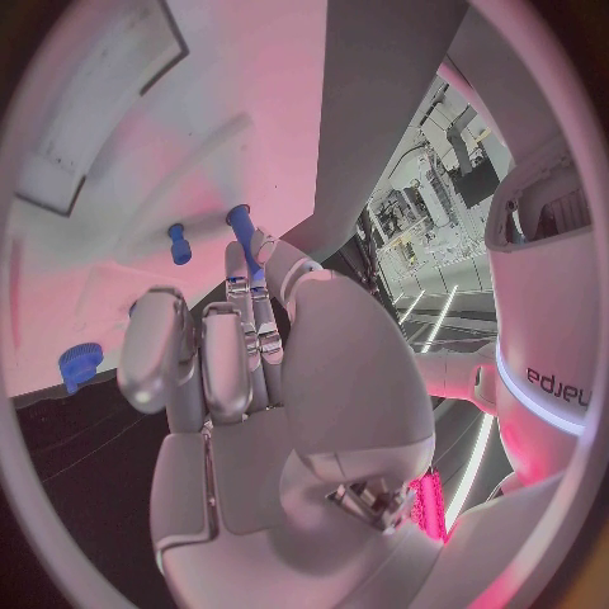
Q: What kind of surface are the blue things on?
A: A smooth, pale, pink-lit surface
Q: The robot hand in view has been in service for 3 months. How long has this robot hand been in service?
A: The robot hand has been in service for 3 months.
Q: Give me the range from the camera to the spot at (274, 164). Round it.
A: ~11 centimeters.
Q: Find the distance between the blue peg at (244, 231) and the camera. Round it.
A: ~12 centimeters.
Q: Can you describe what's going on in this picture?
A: A grey robotic hand with jointed fingers is reaching toward a pale, pink-lit surface and touching one of several blue pieces there. Part of a white robot body with a glowing light strip is on the right. Behind it is a cluttered area with bright strips of light on a dark, shiny floor.
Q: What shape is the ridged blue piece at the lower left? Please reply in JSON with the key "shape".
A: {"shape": "round"}
